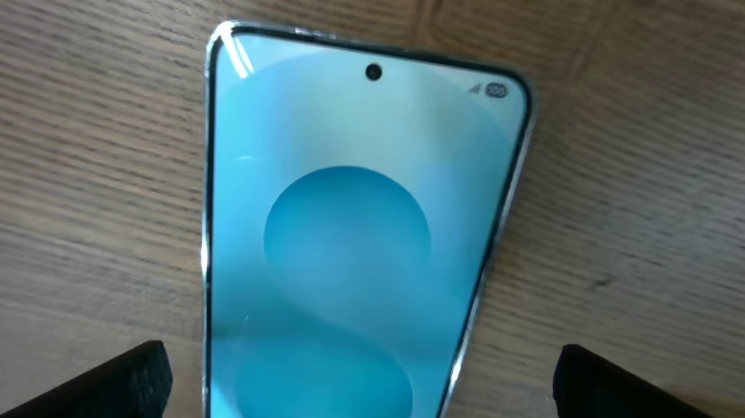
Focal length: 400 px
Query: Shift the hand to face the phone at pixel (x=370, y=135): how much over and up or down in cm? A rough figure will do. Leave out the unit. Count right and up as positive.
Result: (0, 5)
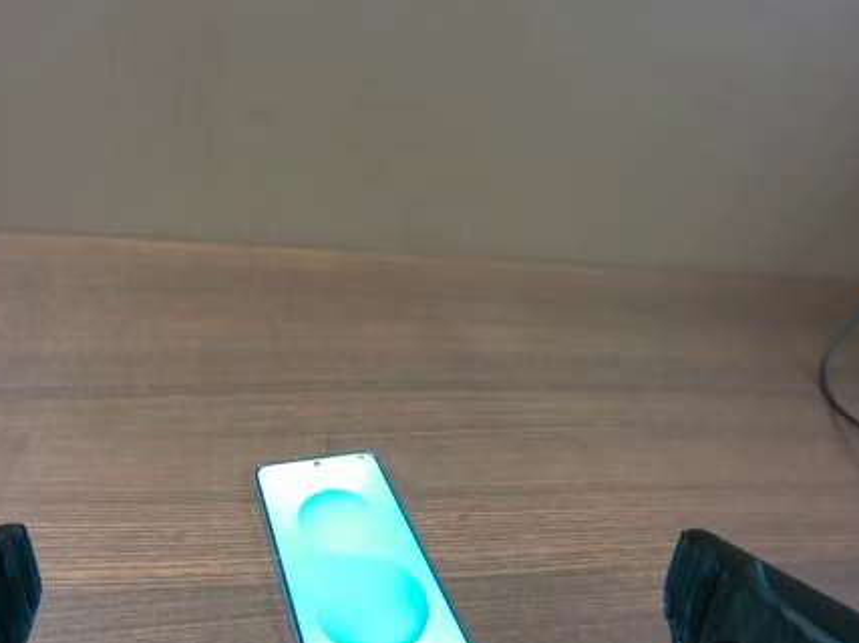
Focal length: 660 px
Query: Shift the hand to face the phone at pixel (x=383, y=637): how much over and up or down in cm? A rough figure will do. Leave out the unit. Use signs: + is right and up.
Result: (1, -17)
